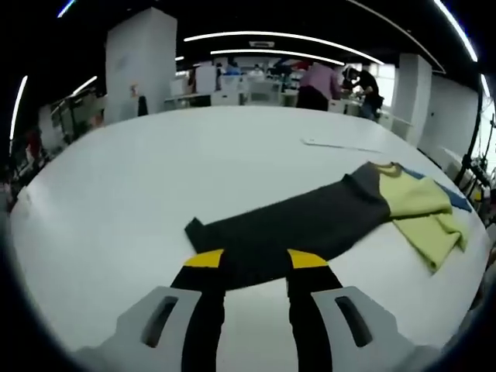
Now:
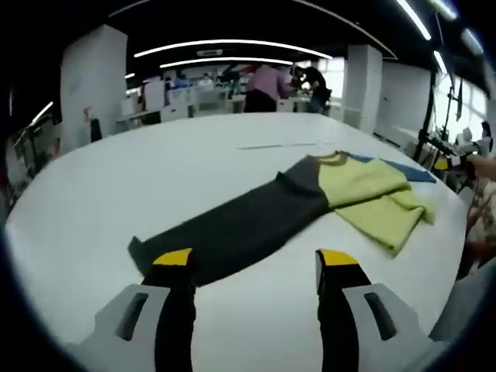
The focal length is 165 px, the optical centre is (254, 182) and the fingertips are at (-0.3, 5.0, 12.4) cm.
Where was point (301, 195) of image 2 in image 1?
[365, 201]
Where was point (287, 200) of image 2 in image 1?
[353, 203]
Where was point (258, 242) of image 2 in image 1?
[329, 242]
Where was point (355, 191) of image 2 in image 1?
[411, 205]
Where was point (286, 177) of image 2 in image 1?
[353, 179]
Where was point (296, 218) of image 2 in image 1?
[361, 222]
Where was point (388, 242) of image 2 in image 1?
[432, 259]
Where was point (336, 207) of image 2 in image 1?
[395, 217]
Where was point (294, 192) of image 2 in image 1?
[360, 196]
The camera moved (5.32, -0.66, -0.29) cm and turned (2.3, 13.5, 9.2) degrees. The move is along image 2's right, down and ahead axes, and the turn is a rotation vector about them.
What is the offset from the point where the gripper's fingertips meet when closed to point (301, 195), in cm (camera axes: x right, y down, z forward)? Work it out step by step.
Same point in image 1: (365, 201)
Lens distortion: too large to triangulate
Estimated depth ≈ 26.5 cm
Right of the camera ≈ 7.9 cm
Down from the camera ≈ 2.2 cm
Offset = (right, down, depth) - fingertips = (7.9, 2.2, 26.5) - (-0.3, 5.0, 12.4) = (8.2, -2.8, 14.1) cm
Between the fingers? no
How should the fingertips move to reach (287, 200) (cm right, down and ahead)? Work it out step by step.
Same point in image 1: (353, 203)
Lens distortion: too large to triangulate
Estimated depth ≈ 26.2 cm
Right of the camera ≈ 5.4 cm
Down from the camera ≈ 2.9 cm
Offset = (right, down, depth) - fingertips = (5.4, 2.9, 26.2) - (-0.3, 5.0, 12.4) = (5.7, -2.1, 13.8) cm
Between the fingers? no
